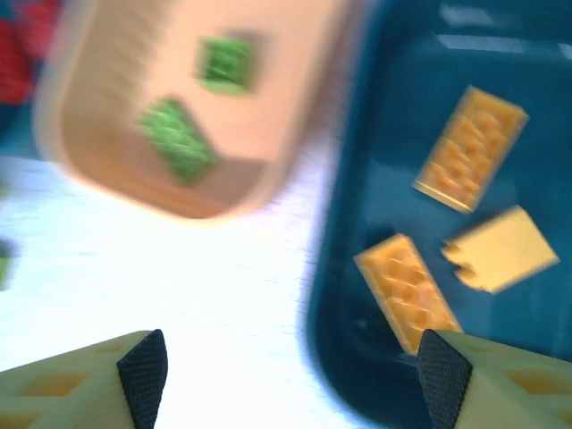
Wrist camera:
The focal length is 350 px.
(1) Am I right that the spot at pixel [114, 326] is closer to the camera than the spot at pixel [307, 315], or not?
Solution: no
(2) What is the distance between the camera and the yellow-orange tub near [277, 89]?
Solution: about 25.3 centimetres
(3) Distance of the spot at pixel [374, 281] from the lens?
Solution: about 21.3 centimetres
